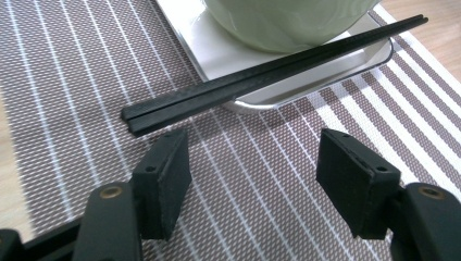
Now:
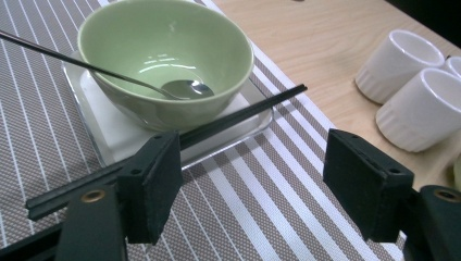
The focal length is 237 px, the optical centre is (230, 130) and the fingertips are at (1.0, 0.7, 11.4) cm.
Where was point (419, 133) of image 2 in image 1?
out of view
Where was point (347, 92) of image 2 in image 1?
[457, 37]
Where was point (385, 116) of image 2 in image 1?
out of view
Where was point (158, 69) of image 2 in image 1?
out of view
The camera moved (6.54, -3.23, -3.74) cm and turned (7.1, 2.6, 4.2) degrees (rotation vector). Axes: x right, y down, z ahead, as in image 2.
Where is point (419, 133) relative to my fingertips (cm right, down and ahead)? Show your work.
Match in image 1: out of view, so can't triangulate
Depth by eye ≈ 23.1 cm
Right of the camera ≈ 18.6 cm
Down from the camera ≈ 0.3 cm
Offset = (right, down, depth) - fingertips = (18.6, 0.3, 23.1) - (1.0, 0.7, 11.4) = (17.6, -0.4, 11.7) cm
Between the fingers? no
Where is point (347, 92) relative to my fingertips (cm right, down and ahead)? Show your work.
Match in image 1: (457, 37)
Lens distortion: small
Corrected for the turn = (457, 37) rotated by (-7.1, -2.6, -4.2) degrees = (423, 58)
Parallax in x = 423 - 347 = 76 px
Pixels from centre = 423 - 230 = 193 px
Depth = (focal length * move right - pixels from centre * move ahead) / parallax = (237 * 6.54 - 193 * (-3.74)) / 76 = (1549.98 - (-721.82)) / 76 = 2271.8 / 76 = 29.9 cm
Right of the camera = (x - centre x) * depth / focal length = (347 - 230) * 29.9 / 237 = 14.8 cm
Down from the camera = (y - centre y) * depth / focal length = (92 - 130) * 29.9 / 237 = -4.8 cm
Offset = (right, down, depth) - fingertips = (14.8, -4.8, 29.9) - (1.0, 0.7, 11.4) = (13.8, -5.5, 18.5) cm
Between the fingers? no
